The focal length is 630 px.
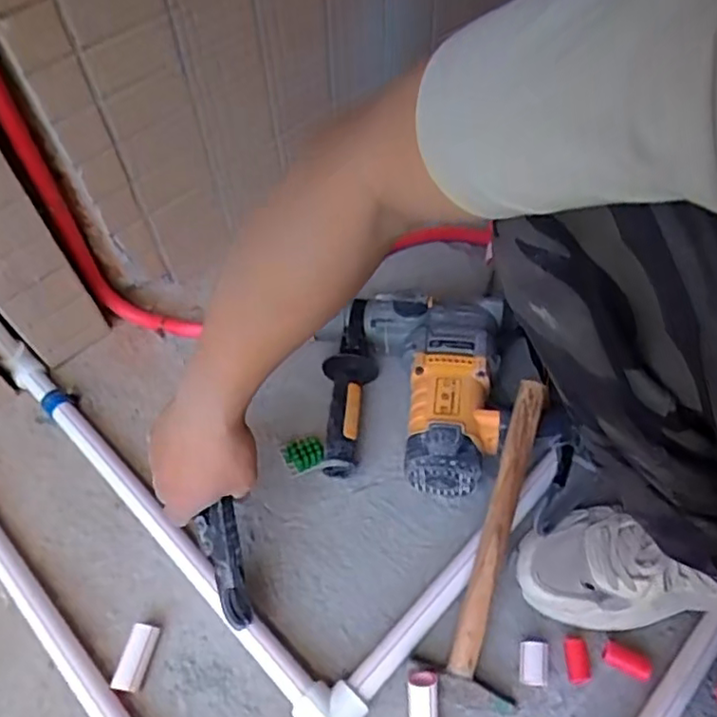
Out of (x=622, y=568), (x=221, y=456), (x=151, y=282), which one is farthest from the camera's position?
(x=151, y=282)

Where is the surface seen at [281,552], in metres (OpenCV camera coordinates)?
(-0.080, 0.201, 0.650)

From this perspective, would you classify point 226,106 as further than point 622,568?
Yes

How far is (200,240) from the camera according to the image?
2.781ft

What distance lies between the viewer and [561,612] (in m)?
0.59

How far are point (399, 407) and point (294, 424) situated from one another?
13.0 centimetres

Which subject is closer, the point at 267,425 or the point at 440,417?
the point at 440,417

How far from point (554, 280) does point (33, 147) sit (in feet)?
1.71

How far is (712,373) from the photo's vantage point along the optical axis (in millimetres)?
296

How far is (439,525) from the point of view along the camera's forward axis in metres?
0.67

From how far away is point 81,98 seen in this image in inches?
22.63

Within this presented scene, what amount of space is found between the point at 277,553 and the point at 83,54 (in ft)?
1.64

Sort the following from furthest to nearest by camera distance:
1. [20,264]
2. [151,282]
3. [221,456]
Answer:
[151,282] → [20,264] → [221,456]

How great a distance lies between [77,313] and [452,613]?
0.53 m

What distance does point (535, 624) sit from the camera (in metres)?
0.62

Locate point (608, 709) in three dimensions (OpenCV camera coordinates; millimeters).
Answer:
(226, 318, 567)

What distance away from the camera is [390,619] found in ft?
2.00

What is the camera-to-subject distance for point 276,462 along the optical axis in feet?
2.32

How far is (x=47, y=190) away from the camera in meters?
0.63

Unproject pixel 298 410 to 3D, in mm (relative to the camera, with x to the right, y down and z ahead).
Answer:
(-71, 61, 743)

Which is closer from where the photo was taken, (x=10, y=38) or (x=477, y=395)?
(x=10, y=38)

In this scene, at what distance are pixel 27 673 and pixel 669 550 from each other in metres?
0.59

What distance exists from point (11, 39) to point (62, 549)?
47.9 cm
